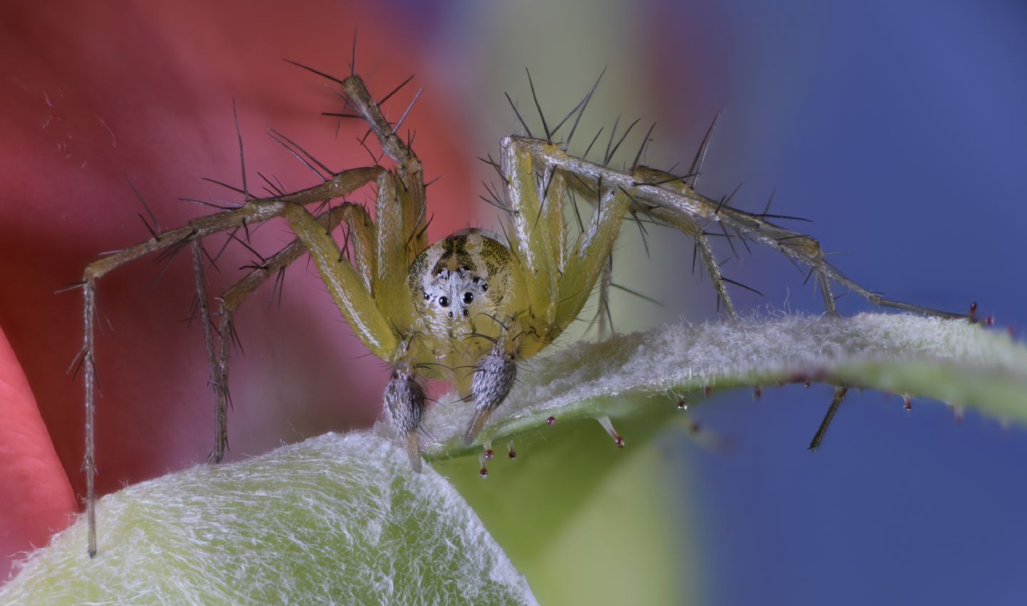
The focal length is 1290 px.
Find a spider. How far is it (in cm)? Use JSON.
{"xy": [461, 271], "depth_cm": 2.1}
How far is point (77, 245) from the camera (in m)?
0.02
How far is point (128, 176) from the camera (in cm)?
1.8
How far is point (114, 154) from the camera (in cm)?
1.8
